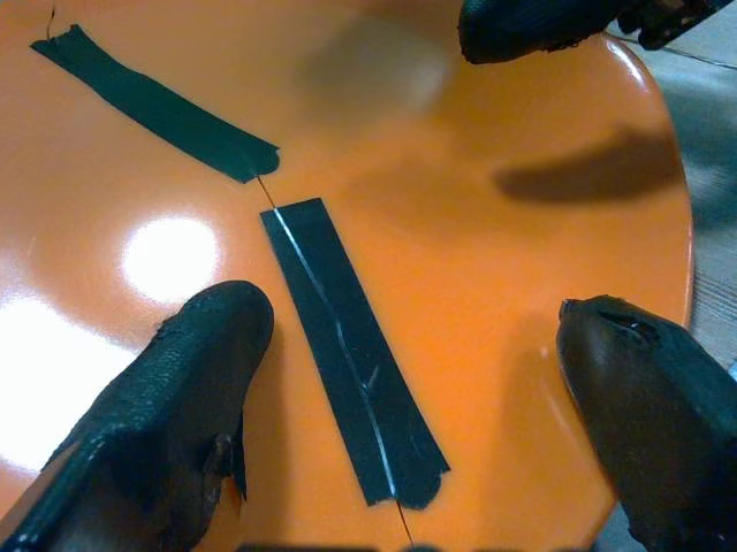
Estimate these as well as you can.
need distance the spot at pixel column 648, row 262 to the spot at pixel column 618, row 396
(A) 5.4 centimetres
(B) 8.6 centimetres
A

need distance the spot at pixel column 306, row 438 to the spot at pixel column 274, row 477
1.0 centimetres.

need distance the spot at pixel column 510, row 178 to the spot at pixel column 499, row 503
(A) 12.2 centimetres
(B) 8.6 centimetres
B

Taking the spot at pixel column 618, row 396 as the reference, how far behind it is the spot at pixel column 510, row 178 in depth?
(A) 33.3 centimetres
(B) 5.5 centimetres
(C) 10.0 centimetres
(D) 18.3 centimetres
B

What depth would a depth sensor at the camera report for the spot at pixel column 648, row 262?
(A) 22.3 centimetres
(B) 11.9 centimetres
B

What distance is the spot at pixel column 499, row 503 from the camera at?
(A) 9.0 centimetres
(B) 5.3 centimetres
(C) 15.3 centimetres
A

